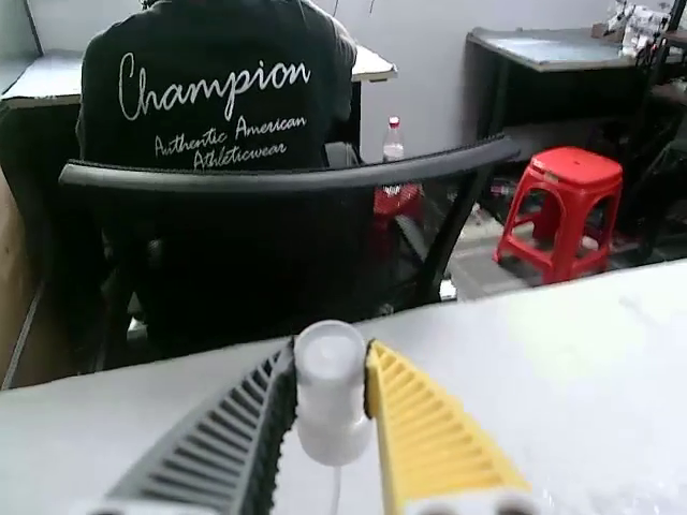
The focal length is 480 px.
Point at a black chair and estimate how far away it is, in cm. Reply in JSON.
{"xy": [269, 182], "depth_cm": 45.7}
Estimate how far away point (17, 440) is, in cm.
43.2
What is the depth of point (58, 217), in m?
1.576
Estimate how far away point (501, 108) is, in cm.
203.2
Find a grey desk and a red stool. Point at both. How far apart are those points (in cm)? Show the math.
Grey desk: pixel (537, 48), depth ≈ 185.7 cm
Red stool: pixel (564, 209), depth ≈ 162.4 cm
Difference in the image plane ≈ 63.9 cm
Depth difference = 185.7 - 162.4 = 23.3 cm
Distance = √(difference in the image plane² + depth difference²) = √(63.9² + 23.3²) = 68.0 cm
